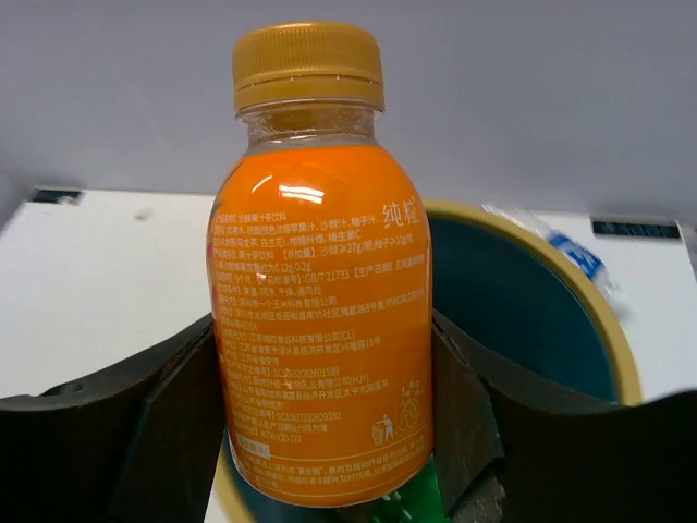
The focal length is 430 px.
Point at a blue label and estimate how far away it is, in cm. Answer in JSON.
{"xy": [582, 255], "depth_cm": 50.9}
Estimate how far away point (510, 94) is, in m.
0.486
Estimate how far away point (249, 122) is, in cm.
11.0
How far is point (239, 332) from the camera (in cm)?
10.5
